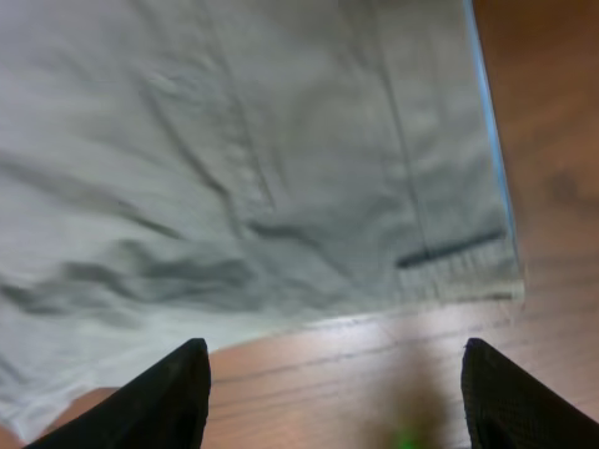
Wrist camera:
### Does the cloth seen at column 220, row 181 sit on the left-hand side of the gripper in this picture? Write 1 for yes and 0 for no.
1

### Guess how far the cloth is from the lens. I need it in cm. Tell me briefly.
21 cm, roughly.

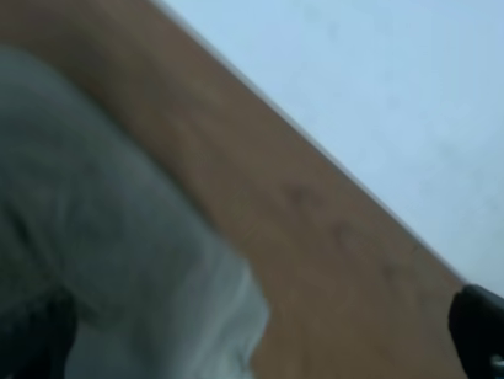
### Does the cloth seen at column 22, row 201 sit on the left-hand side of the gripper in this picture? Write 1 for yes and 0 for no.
1

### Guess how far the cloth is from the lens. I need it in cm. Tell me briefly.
33 cm, roughly.

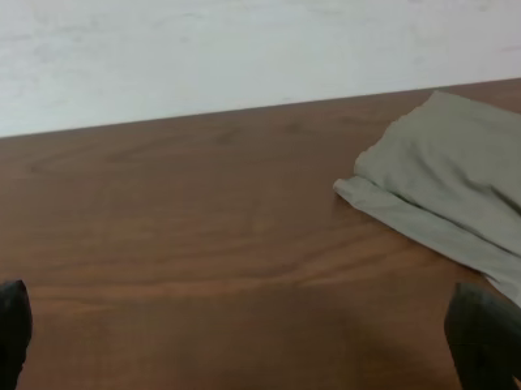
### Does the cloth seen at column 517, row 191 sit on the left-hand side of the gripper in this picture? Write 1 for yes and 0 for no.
0

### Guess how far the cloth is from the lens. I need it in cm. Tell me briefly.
36 cm, roughly.

